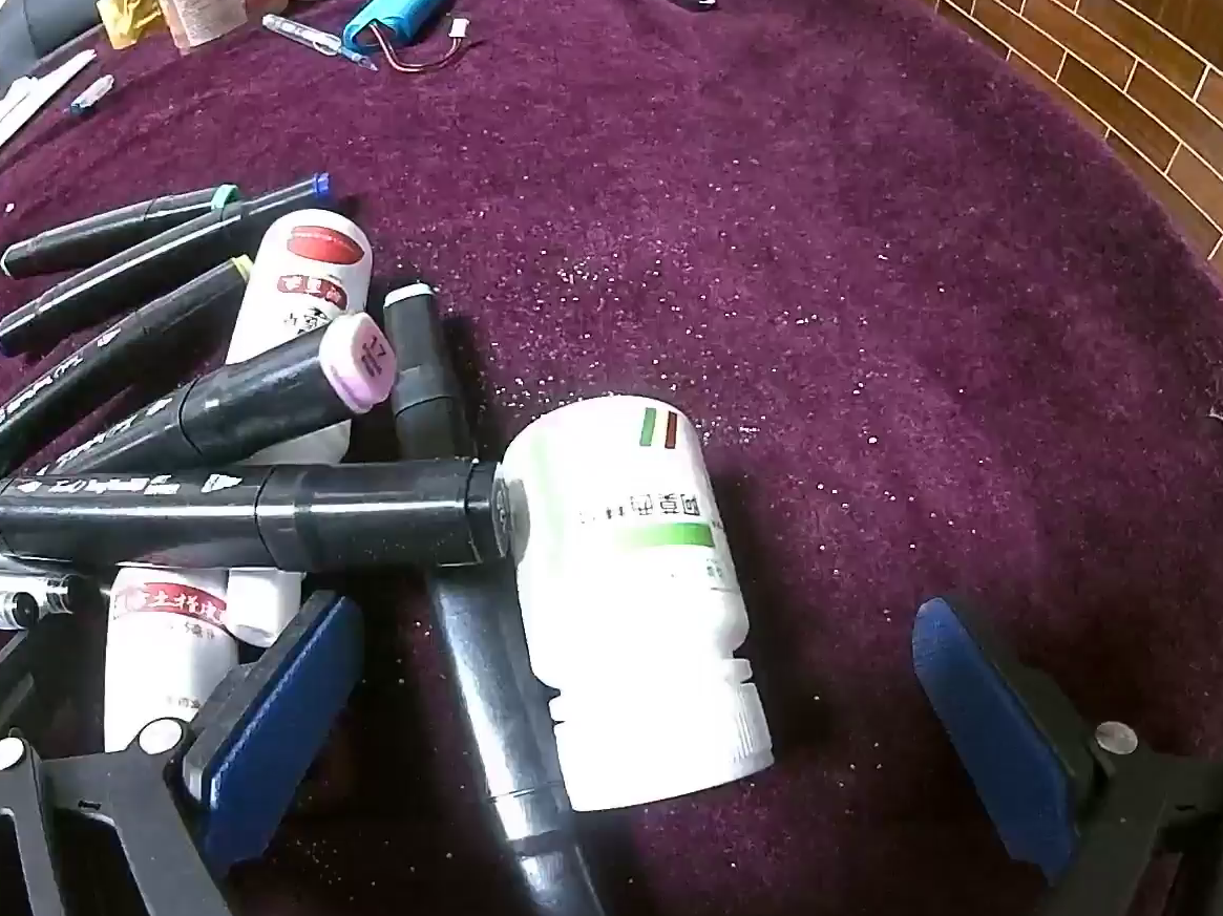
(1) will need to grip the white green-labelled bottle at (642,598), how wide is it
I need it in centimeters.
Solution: ~3.1 cm
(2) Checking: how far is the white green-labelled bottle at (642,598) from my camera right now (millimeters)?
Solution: ~83 mm
